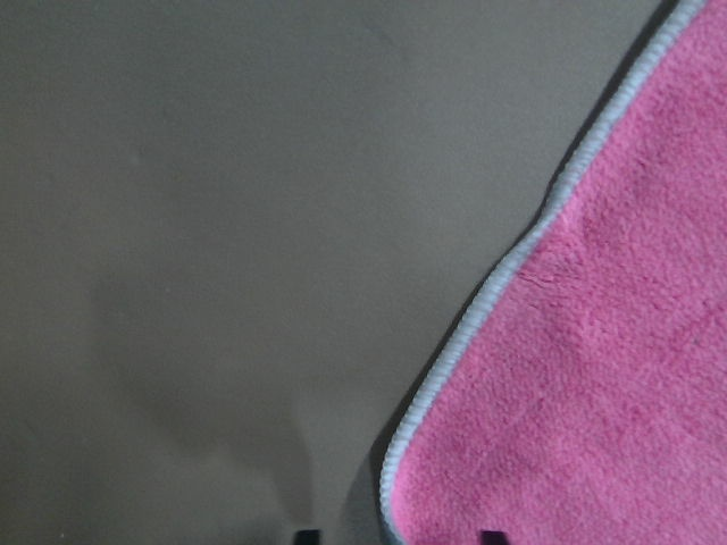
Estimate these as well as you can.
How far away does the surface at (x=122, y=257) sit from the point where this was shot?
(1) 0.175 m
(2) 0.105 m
1
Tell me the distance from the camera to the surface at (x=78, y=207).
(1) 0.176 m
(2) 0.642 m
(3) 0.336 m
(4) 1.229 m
1
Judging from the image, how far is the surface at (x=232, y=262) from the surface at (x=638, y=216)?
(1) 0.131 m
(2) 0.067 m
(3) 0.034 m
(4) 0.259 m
1
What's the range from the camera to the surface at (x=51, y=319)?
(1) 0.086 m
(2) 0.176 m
2
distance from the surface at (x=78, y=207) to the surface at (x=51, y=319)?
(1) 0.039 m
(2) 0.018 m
1
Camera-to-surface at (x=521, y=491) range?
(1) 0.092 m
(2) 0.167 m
2
